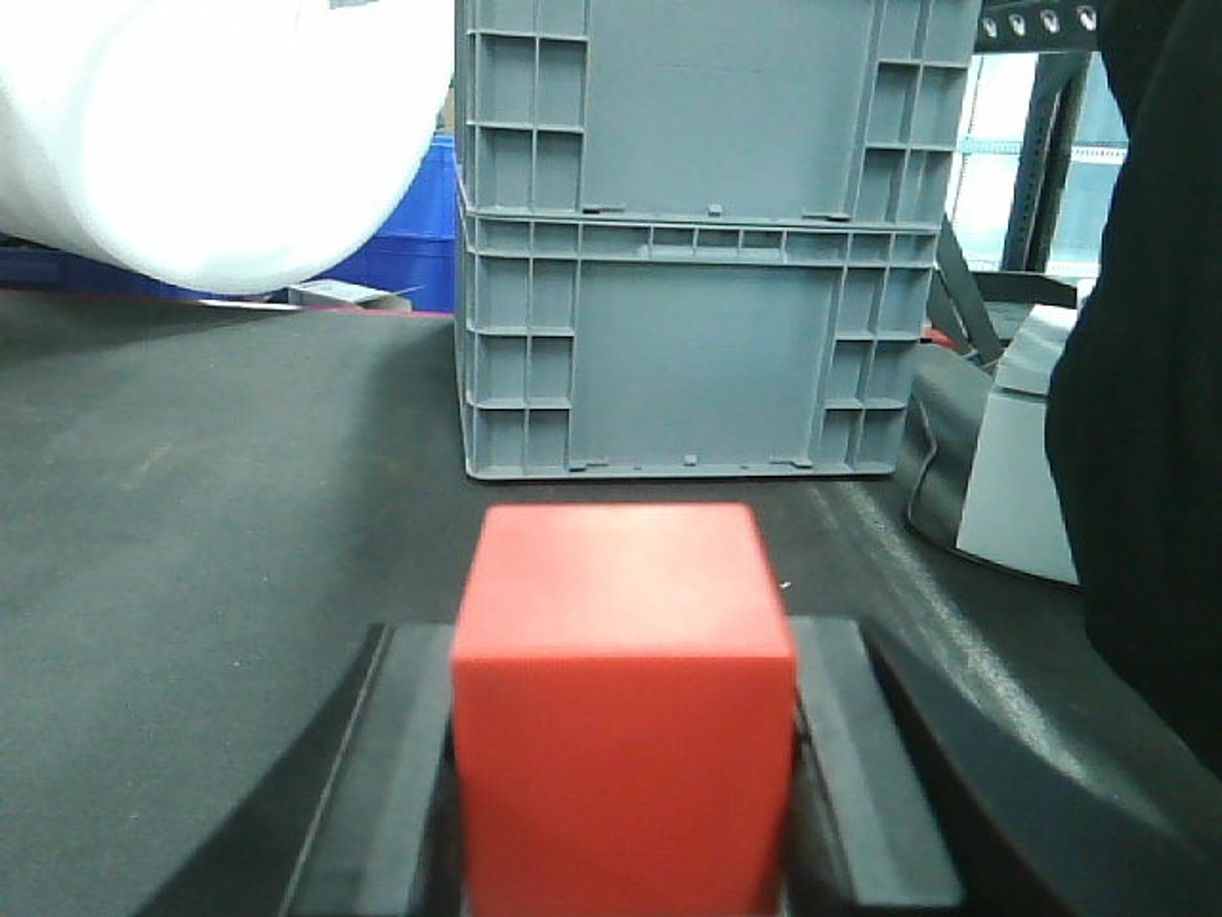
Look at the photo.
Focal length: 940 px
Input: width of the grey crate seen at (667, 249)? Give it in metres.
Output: 0.23m
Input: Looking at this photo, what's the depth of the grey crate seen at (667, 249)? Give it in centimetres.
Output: 80cm
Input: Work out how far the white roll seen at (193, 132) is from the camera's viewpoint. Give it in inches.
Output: 45in
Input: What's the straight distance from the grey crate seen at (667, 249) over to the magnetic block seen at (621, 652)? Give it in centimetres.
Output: 74cm
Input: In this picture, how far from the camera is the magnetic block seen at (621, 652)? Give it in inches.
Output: 3in
